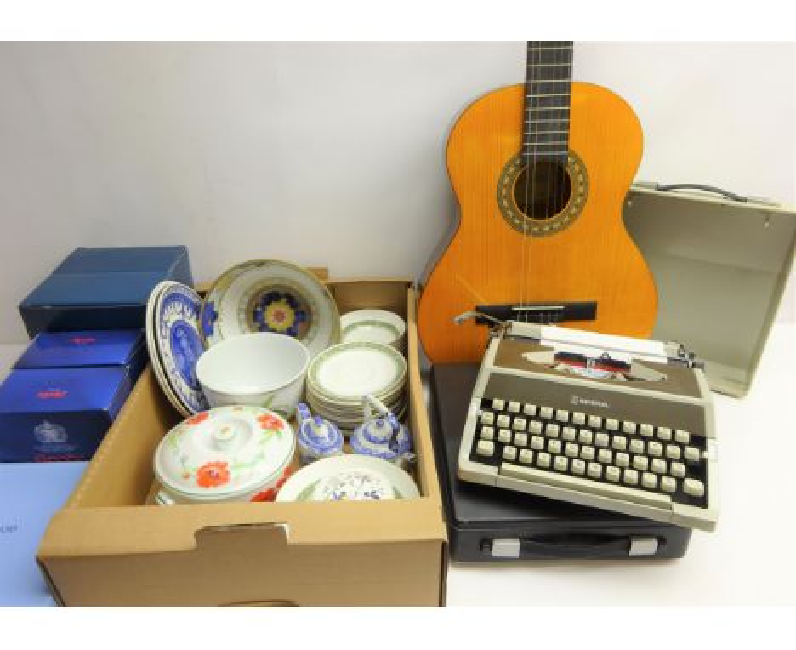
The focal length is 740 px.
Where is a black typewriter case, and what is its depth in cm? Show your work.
Pixel: (519, 511)
Edge pixels: (434, 446), (682, 555)
Apparent size = √((682 - 434)² + (555 - 446)²) = 271 px
Real size ≈ 31.8 cm
Depth = focal length × real size / apparent size = 740 × 31.8 / 271 = 86.8 cm
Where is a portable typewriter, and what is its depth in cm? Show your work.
Pixel: (594, 424)
Edge pixels: (475, 390), (716, 461)
Apparent size = √((716 - 475)² + (461 - 390)²) = 251 px
Real size ≈ 30.4 cm
Depth = focal length × real size / apparent size = 740 × 30.4 / 251 = 89.6 cm
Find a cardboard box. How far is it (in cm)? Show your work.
Pixel: (245, 533)
Edge pixels: (41, 547), (439, 499)
Apparent size = √((439 - 41)² + (547 - 499)²) = 401 px
Real size ≈ 42.0 cm
Depth = focal length × real size / apparent size = 740 × 42.0 / 401 = 77.5 cm
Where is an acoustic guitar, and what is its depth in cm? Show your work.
Pixel: (538, 211)
Edge pixels: (480, 358), (572, 45)
Apparent size = √((572 - 480)² + (358 - 45)²) = 326 px
Real size ≈ 46.7 cm
Depth = focal length × real size / apparent size = 740 × 46.7 / 326 = 106.0 cm
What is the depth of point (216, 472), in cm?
87.0
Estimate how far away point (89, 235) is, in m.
1.203
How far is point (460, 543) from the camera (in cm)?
86.7
